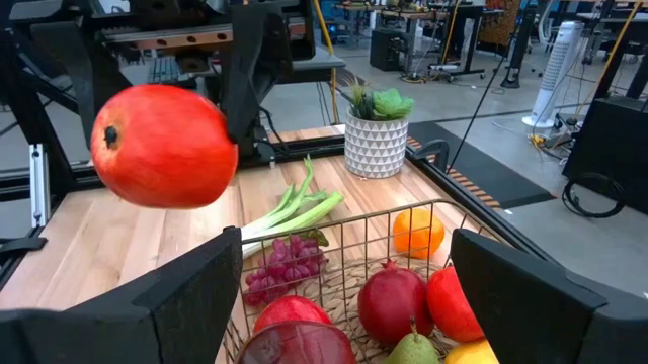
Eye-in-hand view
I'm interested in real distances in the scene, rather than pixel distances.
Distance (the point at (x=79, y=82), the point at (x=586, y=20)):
139.0 in
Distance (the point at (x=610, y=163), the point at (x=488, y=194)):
28.2 in
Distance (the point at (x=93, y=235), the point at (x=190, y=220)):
6.0 in
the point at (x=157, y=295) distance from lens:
2.5 in
